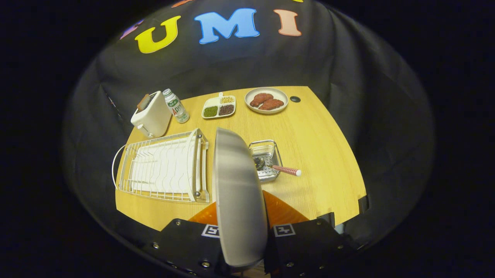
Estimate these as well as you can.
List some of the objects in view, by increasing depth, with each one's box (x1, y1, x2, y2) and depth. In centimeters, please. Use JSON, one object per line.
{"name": "metal wire basket", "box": [248, 140, 283, 182], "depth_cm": 36.6}
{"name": "white toaster", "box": [131, 91, 172, 139], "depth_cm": 40.5}
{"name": "white green bottle", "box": [162, 88, 189, 123], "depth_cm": 42.5}
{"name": "brown meat piece", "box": [259, 99, 284, 110], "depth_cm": 52.6}
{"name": "brown meat piece", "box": [250, 93, 273, 107], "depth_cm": 55.4}
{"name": "white divided plate", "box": [245, 87, 288, 114], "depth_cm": 57.1}
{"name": "white divided plate", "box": [201, 92, 236, 119], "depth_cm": 57.3}

